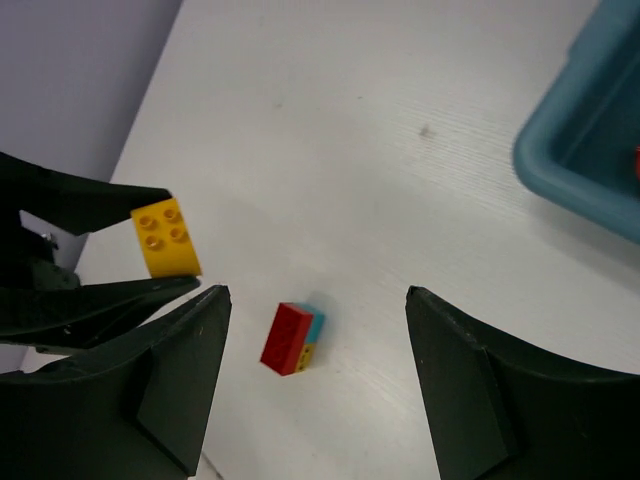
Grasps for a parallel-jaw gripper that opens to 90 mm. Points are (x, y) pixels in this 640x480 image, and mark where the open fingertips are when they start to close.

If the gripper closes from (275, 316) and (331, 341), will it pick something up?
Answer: Yes

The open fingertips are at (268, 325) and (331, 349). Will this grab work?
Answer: Yes

